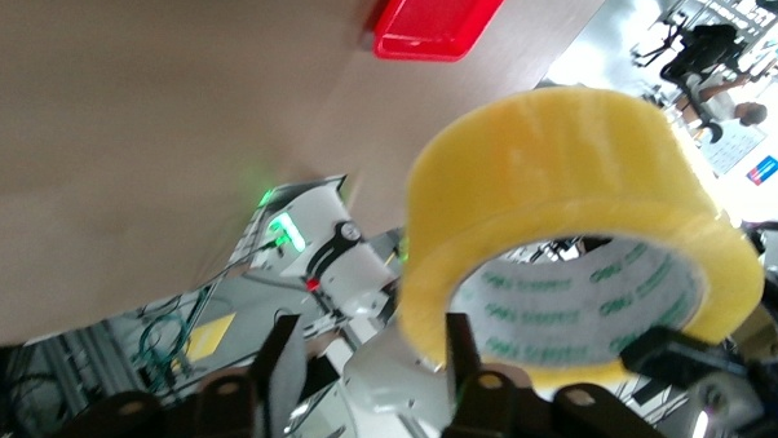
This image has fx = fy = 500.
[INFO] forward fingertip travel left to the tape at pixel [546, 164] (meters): 0.025
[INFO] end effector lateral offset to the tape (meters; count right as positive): 0.061
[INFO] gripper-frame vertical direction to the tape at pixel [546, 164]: up
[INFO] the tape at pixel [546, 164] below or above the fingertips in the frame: above
